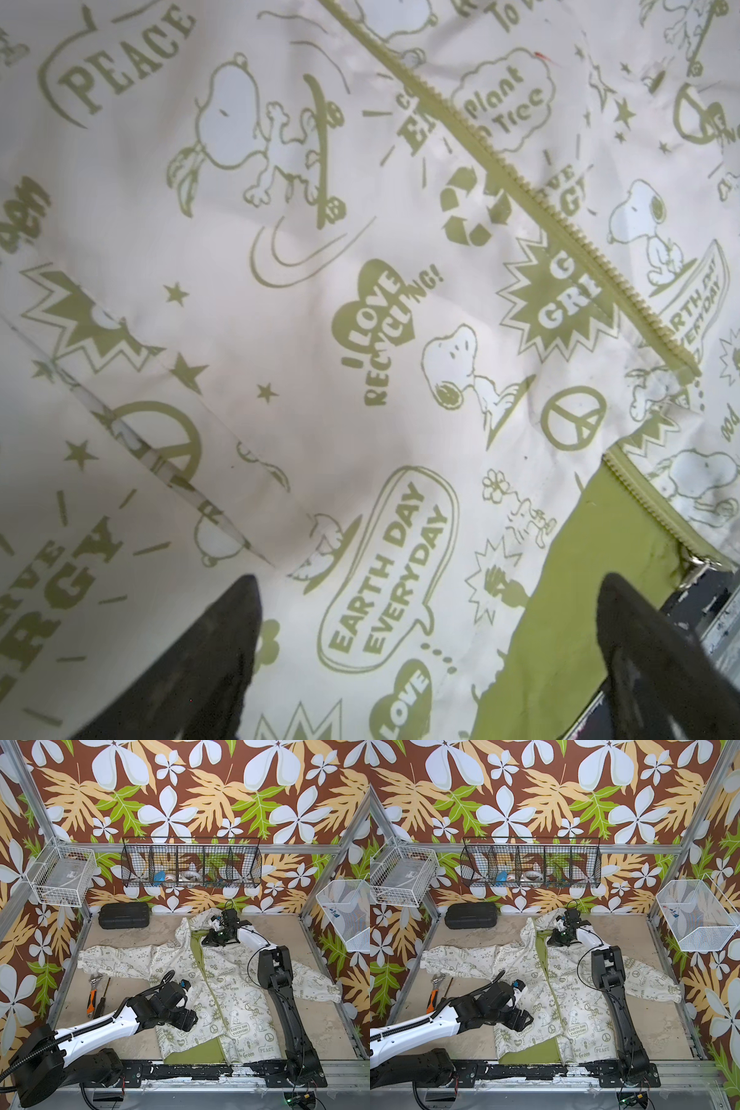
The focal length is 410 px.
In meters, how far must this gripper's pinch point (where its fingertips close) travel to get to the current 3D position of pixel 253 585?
0.04

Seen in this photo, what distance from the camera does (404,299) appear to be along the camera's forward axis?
6.43 inches

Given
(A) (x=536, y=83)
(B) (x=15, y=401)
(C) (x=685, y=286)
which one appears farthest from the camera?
(C) (x=685, y=286)

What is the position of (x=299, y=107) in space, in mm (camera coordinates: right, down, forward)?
(-24, -87, 151)

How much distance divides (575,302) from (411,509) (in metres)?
0.11

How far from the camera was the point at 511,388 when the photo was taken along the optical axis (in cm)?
18.2

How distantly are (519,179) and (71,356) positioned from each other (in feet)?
0.56

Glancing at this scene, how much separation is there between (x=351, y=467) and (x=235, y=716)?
3.20 inches

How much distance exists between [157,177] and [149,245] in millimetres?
20

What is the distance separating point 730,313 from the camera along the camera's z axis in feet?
0.69

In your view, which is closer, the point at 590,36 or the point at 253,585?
the point at 253,585

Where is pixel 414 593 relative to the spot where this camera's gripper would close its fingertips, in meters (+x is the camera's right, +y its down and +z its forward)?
(0.004, 0.034, 0.070)

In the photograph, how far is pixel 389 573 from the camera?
0.16 metres

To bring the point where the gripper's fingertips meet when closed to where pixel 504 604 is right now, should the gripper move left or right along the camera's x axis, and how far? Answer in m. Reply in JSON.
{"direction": "right", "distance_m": 0.046}

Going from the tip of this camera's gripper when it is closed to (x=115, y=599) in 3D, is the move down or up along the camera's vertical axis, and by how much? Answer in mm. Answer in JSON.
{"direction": "down", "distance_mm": 19}

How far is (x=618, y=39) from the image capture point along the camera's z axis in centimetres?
18.4

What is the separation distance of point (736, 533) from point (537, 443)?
11.1 centimetres

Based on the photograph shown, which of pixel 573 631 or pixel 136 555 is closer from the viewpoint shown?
pixel 136 555

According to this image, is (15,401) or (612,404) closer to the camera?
(15,401)

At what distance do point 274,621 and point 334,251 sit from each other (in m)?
0.13

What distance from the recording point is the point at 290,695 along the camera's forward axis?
155 mm

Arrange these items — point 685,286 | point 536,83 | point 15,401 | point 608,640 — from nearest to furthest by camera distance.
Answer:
1. point 608,640
2. point 15,401
3. point 536,83
4. point 685,286

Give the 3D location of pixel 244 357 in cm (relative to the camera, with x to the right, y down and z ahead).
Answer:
(-4.4, -0.4, 15.6)

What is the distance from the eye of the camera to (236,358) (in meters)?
0.16

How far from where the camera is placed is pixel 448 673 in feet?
0.56

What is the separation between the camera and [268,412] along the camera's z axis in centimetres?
15.7

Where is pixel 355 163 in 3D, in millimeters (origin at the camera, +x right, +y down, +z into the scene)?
(-4, -71, 154)
